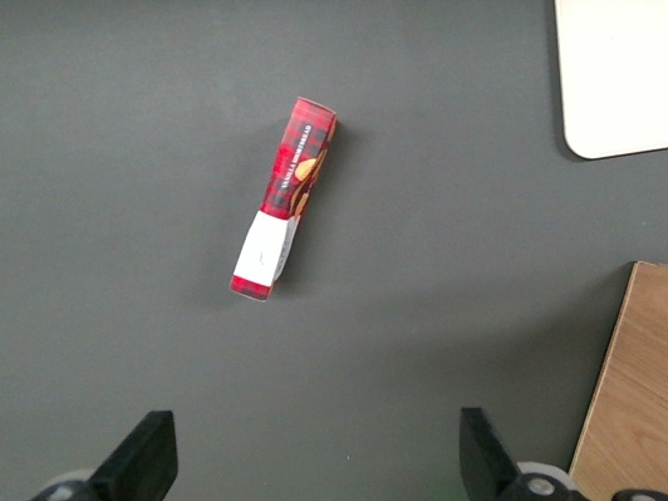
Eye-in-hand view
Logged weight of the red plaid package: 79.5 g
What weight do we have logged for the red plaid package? The red plaid package is logged at 79.5 g.
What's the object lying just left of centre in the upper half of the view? It's a slim red plaid and white snack box, with what look like cookies printed on it.
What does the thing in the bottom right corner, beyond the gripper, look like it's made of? Wood or wood-look board
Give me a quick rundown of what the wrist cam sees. A narrow red plaid and white box lies at an angle on a plain dark grey surface. A white flat object with a rounded corner is cut off at the top right, and a wood-grain piece is cut off at the lower right. Two black gripper fingers show at the bottom edge.
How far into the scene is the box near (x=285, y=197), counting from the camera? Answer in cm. Roughly 48.7 centimeters.
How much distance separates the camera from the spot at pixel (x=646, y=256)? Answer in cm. The spot at pixel (x=646, y=256) sits about 60.3 centimeters away.
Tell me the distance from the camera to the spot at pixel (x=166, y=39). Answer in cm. The depth is 56.8 centimeters.
